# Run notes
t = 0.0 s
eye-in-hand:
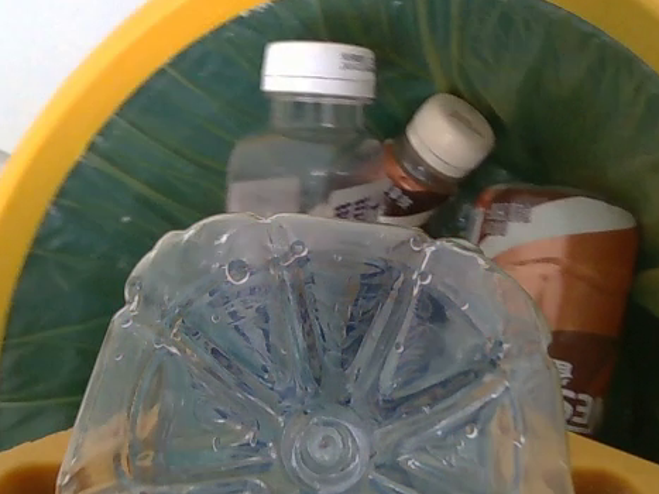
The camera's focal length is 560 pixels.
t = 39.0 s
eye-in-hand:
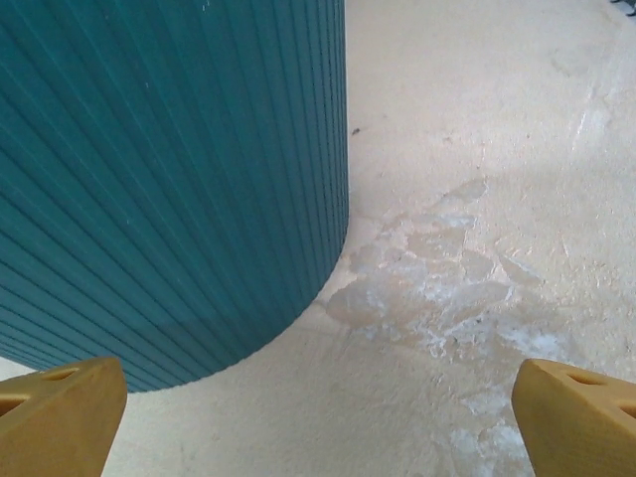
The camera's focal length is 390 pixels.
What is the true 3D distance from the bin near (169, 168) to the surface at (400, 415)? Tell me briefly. They're about 12.3cm apart.
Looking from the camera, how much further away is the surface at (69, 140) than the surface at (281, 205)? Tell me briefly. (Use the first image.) That's about 3.4cm.
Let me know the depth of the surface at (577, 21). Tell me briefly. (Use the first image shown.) Roughly 14.8cm from the viewpoint.
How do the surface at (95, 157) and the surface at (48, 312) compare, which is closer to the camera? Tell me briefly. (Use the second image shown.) The surface at (95, 157), by the look of it.
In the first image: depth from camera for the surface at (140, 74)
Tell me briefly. It's 22.1cm away.
